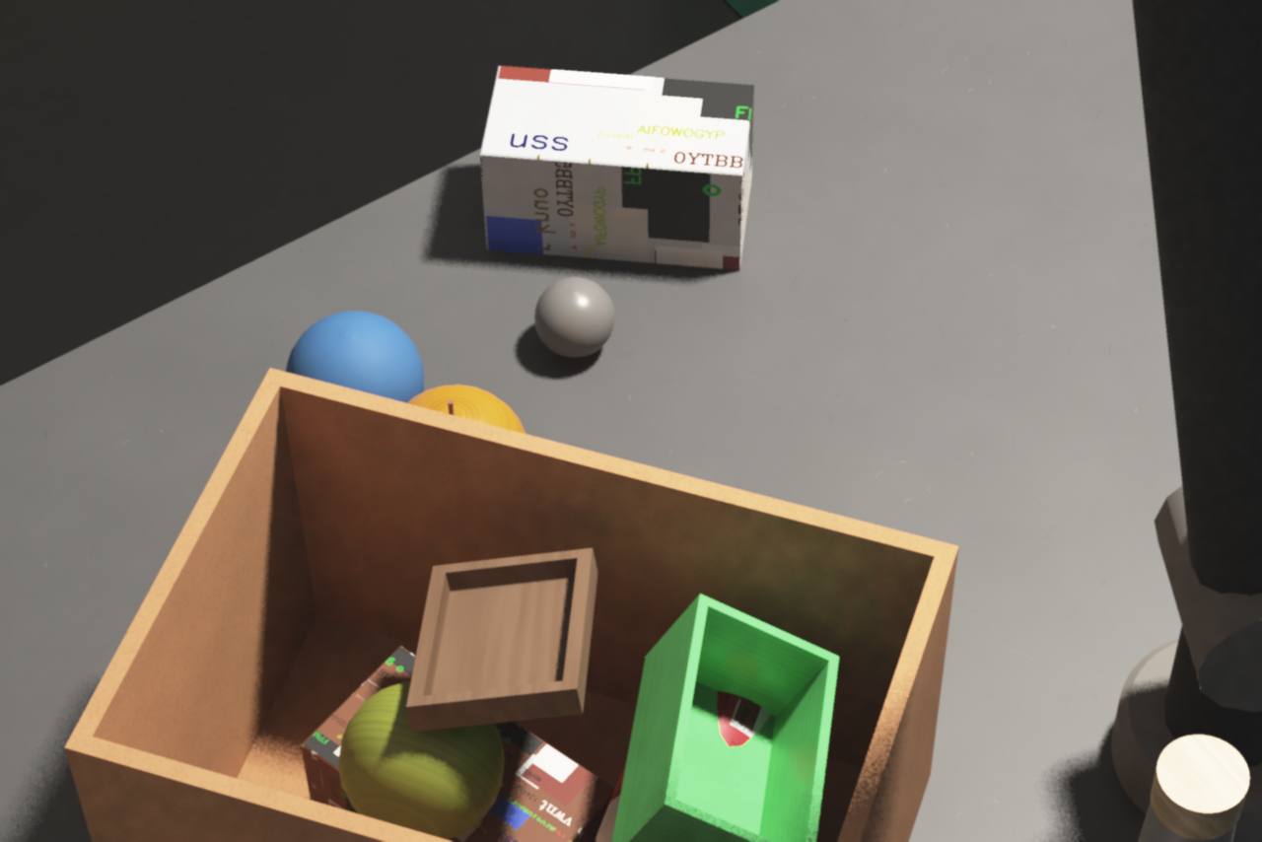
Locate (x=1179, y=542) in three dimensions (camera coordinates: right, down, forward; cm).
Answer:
(22.5, 5.0, 122.3)

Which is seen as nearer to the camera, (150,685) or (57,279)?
(150,685)

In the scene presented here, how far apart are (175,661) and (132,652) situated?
46 millimetres

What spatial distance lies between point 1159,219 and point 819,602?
0.892ft

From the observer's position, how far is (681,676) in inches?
45.59

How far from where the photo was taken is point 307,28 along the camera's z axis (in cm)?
279.3

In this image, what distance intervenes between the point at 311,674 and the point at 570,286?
0.24 meters

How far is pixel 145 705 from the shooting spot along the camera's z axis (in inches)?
46.84

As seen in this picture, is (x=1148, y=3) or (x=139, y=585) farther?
(x=139, y=585)

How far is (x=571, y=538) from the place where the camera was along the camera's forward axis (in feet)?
4.15

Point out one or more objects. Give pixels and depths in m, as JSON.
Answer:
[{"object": "ball", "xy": [574, 316], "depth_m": 1.453}, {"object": "box", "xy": [617, 167], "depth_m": 1.469}]

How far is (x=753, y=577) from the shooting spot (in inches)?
48.94

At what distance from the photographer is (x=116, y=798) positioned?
1.16 metres

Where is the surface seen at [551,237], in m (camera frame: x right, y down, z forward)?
(-0.040, -0.094, 1.515)

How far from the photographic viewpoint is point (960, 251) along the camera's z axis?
152.4cm

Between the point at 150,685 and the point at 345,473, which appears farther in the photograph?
the point at 345,473

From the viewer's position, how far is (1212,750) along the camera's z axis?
977mm

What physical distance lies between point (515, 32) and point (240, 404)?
1.37 metres
